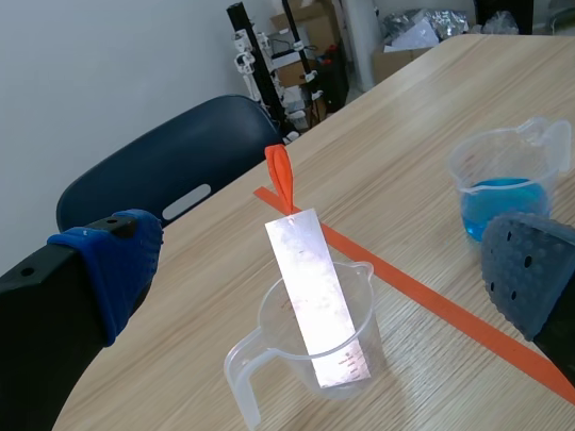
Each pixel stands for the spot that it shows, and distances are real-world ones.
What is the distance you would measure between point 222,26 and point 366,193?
5.324 feet

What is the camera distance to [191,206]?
0.833 meters

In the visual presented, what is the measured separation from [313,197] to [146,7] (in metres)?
1.263

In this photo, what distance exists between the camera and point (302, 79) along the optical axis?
90.36 inches

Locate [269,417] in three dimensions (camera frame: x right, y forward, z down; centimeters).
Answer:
(-1.5, 35.0, 17.4)

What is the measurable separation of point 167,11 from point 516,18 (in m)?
1.712

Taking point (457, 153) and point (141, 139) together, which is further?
point (141, 139)

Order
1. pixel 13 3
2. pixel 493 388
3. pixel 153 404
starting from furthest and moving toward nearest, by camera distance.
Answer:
1. pixel 13 3
2. pixel 153 404
3. pixel 493 388

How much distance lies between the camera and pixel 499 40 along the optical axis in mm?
761

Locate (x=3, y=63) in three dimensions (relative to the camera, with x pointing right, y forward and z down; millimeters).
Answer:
(-715, 1052, -384)

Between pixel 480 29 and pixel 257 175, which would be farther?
pixel 480 29

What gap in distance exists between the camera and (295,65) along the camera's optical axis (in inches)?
89.32

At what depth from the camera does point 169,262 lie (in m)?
0.576

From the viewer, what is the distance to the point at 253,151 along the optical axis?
817 mm

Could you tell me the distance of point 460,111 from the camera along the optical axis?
62.5 centimetres

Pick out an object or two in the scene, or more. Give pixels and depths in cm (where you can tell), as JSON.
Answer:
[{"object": "metal strip", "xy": [317, 302], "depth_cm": 34.7}, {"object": "clear beaker", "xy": [365, 324]}]

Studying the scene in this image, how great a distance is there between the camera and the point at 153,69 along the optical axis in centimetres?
150.4

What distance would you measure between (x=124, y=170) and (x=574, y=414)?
2.390 ft
